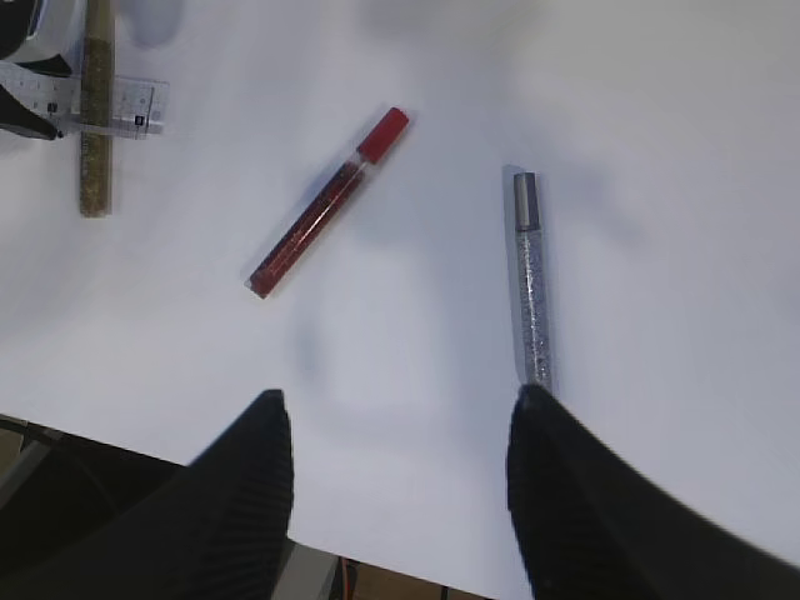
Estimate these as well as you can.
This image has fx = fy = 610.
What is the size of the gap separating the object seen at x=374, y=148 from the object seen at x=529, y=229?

67 mm

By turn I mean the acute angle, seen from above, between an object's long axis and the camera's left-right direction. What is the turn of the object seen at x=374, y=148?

50°

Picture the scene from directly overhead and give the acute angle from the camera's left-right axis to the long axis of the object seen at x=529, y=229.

86°

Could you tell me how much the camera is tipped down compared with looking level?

88°

